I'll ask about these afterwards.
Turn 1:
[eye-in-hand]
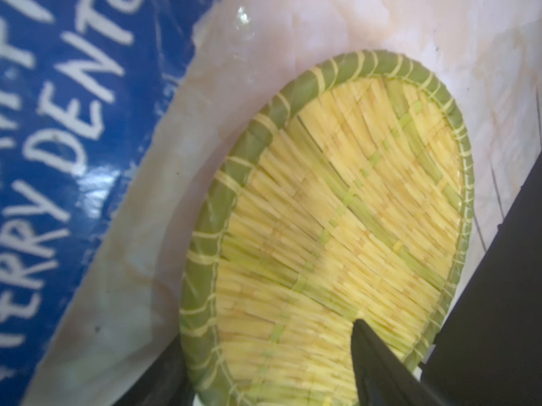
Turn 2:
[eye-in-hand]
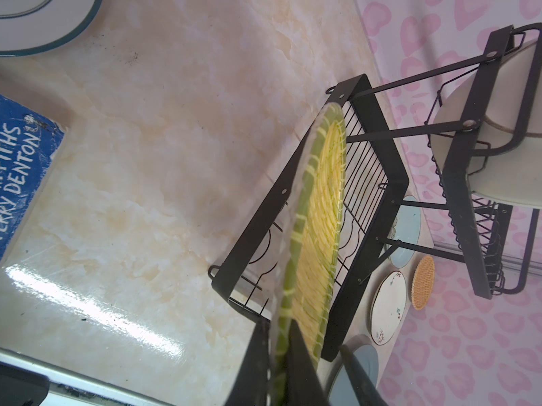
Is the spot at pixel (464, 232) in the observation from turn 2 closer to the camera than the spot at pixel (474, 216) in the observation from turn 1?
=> No
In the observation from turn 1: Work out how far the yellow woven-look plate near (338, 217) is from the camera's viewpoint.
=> 4.8 in
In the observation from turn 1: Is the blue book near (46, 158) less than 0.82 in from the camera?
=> No
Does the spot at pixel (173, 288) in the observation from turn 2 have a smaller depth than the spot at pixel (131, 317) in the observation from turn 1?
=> No
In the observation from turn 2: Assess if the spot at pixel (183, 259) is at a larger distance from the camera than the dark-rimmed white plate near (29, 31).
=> Yes
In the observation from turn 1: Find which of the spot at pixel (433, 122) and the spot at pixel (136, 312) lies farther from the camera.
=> The spot at pixel (433, 122)
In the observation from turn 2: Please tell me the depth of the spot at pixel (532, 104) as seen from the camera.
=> 7.2 in
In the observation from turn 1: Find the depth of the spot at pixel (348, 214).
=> 4.9 in
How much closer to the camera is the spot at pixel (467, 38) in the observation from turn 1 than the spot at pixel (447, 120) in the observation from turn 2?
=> 3.5 in
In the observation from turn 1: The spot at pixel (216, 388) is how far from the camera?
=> 3.2 in
